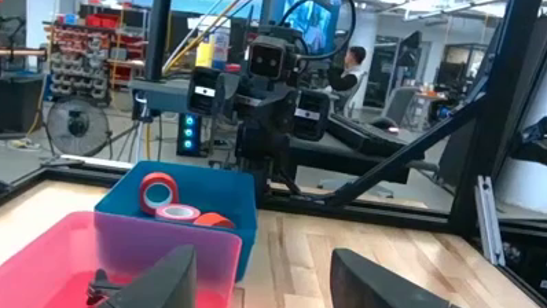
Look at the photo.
the spot at pixel x=388, y=50 range from camera:
3.87 metres
distance camera to the spot at pixel x=360, y=285:
0.09 metres
measured depth of the spot at pixel x=109, y=76:
3.70 metres
straight-line distance the spot at pixel x=388, y=50 to the spot at pixel x=153, y=248:
3.74 metres
Euclidean the spot at pixel x=360, y=285–the spot at pixel x=114, y=80:
3.97 metres
the spot at pixel x=153, y=248 z distance from camera:
0.40 metres
estimated depth of the spot at pixel x=432, y=80:
3.94 metres
the spot at pixel x=114, y=80 distance from viewpoint:
3.75 metres
